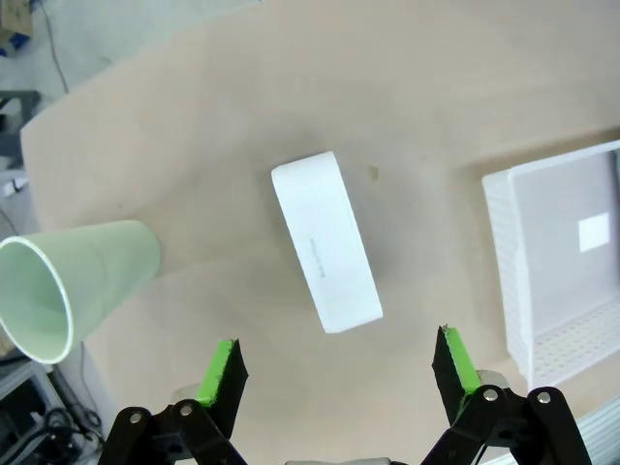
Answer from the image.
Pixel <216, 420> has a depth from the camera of 0.099 meters.
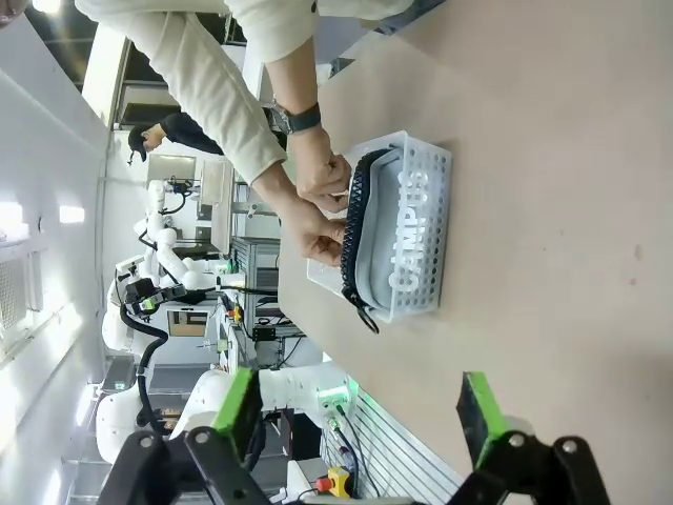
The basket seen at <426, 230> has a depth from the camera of 0.425 meters.
